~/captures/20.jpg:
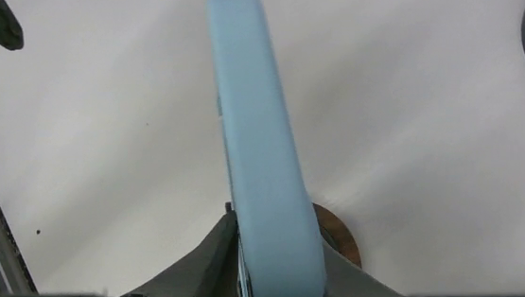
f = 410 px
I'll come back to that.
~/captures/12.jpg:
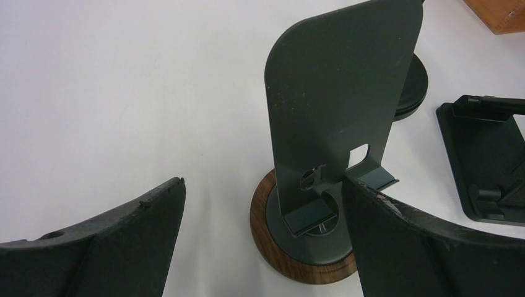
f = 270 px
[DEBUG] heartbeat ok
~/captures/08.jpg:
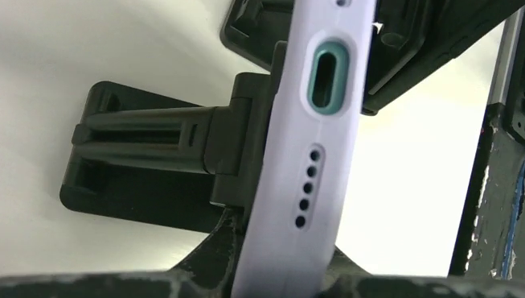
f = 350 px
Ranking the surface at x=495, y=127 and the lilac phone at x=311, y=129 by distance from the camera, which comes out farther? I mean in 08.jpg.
surface at x=495, y=127
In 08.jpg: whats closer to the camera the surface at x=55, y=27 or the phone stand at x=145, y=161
phone stand at x=145, y=161
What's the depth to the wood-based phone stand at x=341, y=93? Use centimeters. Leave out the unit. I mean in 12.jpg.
10.6
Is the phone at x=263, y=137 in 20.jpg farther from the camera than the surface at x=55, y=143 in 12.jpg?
No
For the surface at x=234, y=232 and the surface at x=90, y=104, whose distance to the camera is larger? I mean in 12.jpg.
surface at x=90, y=104
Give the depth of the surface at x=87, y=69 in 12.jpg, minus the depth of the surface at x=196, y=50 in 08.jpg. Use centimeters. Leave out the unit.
4.5
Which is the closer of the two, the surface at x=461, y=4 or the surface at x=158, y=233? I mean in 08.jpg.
surface at x=461, y=4
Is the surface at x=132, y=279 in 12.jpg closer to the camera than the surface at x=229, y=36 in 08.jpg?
Yes
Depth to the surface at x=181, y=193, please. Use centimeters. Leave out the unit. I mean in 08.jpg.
19.8
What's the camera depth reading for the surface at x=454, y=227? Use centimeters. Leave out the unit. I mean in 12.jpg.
8.1
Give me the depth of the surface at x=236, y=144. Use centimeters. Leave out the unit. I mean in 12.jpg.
23.3
